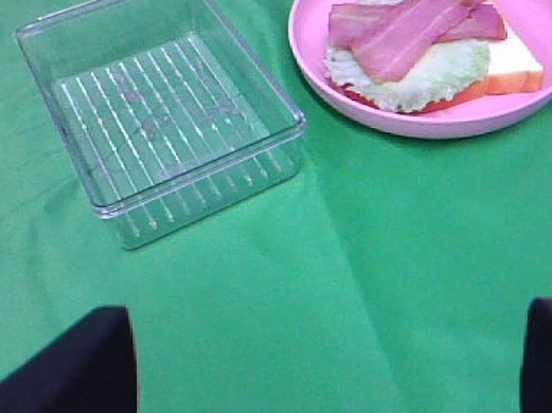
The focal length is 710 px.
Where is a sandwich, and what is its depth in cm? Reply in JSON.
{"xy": [435, 49], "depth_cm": 49.9}
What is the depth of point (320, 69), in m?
0.507
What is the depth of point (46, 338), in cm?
39.2
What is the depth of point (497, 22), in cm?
51.4
